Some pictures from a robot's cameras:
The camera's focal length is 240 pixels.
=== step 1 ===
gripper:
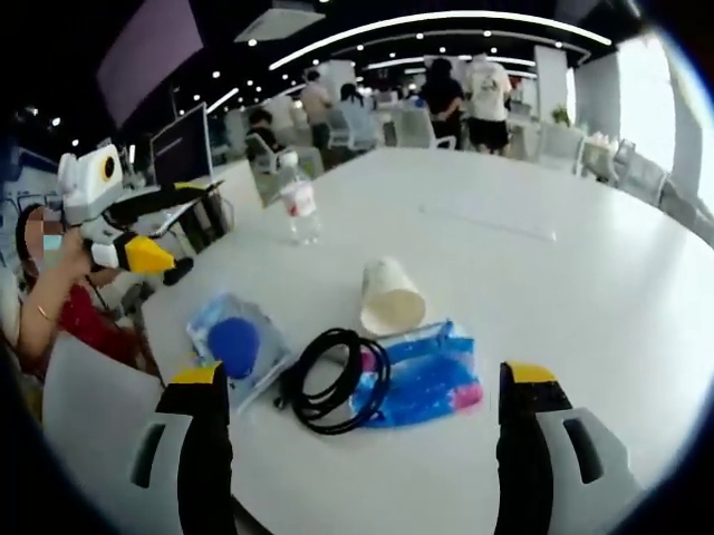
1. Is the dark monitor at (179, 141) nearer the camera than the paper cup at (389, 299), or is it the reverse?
The paper cup.
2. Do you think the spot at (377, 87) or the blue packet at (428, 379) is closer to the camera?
The blue packet at (428, 379).
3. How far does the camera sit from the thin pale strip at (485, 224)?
412 mm.
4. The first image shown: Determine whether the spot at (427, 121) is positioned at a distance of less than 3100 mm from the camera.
Yes.
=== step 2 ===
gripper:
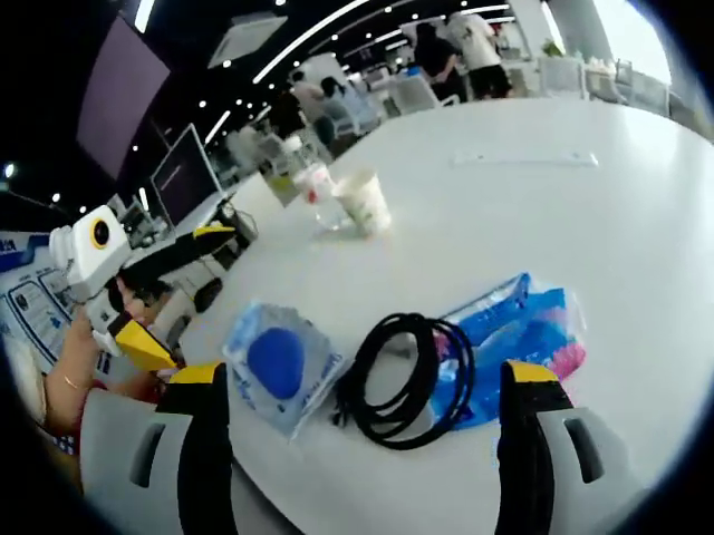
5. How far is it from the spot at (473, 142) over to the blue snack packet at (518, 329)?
457 mm.
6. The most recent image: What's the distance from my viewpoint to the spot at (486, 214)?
269 mm.
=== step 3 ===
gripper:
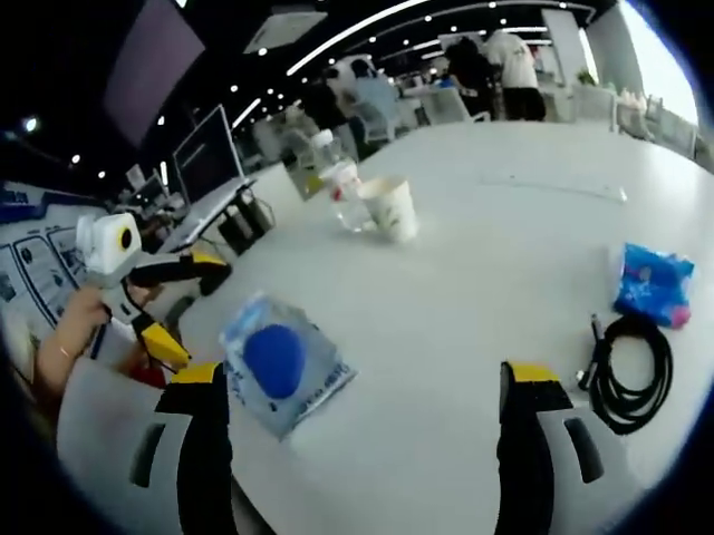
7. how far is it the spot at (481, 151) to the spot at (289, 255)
519 mm.
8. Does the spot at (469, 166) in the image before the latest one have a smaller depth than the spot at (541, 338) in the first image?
No.
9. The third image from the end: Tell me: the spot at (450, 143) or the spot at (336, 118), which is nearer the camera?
The spot at (450, 143).
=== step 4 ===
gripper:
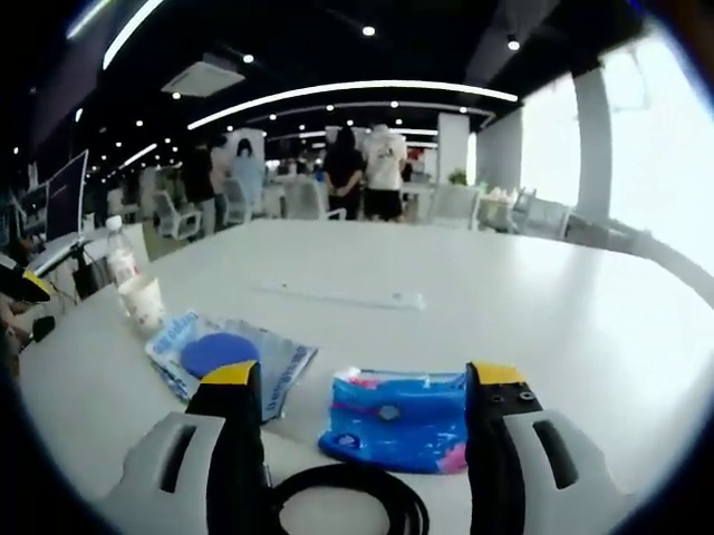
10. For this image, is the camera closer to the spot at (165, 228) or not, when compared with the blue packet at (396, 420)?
No.
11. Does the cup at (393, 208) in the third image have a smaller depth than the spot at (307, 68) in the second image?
Yes.
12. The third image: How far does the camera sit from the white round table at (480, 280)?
225 mm.
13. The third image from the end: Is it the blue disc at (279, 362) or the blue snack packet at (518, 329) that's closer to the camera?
The blue snack packet.
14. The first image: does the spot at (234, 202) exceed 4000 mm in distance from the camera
No.
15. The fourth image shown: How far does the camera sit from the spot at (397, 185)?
2418 mm.
